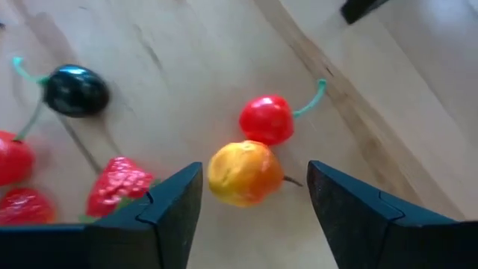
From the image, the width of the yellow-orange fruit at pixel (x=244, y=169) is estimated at 0.030 metres.
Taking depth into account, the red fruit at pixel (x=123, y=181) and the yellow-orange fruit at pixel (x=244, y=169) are 0.050 metres apart.
